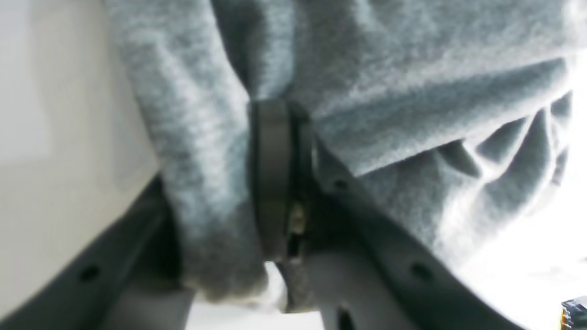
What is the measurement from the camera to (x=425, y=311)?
58mm

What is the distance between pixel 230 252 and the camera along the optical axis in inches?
3.39

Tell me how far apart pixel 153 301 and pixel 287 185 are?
3.8 cm

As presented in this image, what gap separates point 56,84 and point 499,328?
103mm

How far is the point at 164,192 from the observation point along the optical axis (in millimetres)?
83

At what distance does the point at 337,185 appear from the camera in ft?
0.281

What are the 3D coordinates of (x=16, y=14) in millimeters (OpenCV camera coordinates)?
(-67, -36, 82)

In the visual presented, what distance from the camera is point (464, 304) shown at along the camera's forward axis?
0.197ft

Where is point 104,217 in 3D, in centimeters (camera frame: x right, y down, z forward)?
(-5.1, 1.4, 9.7)

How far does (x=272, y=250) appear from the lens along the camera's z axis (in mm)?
95

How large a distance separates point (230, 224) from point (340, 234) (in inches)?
0.97

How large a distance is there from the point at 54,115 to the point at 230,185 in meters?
0.049

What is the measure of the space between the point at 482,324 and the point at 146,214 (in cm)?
6.2

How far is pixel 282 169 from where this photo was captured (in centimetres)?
8.9

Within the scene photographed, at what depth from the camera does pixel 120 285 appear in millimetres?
59

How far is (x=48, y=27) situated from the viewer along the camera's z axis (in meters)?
0.086

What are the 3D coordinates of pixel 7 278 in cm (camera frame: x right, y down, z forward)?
(-6.9, 2.7, 8.5)
